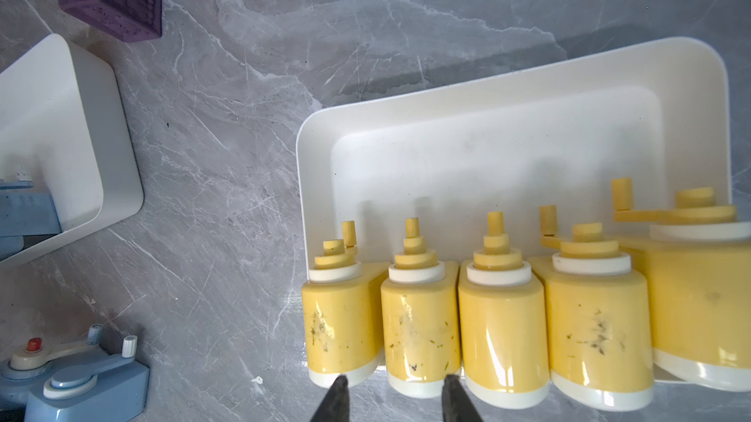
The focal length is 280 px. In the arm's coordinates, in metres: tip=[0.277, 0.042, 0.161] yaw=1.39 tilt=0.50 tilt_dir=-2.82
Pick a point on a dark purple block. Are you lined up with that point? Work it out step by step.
Dark purple block: at (119, 7)
Going straight down, the gripper lands at: (428, 323)
Gap right in the image: about -0.311 m
Gap up in the image: about 0.245 m
Image right, in the arm's axes = (cos(yaw), sin(yaw)) = (cos(1.39), sin(1.39)) = (0.180, 0.984)
Image up, in the arm's axes = (-sin(yaw), cos(yaw)) = (-0.984, 0.180)
Move = gap right * image right + gap up * image up = -0.311 * (0.180, 0.984) + 0.245 * (-0.984, 0.180) = (-0.297, -0.262) m
Goal = tip + move = (0.277, 0.042) + (-0.297, -0.262) = (-0.020, -0.220) m
Distance to move = sqrt((-0.297)^2 + (-0.262)^2) = 0.396 m
Lined up (within 0.02 m)? 0.396 >= 0.02, so no
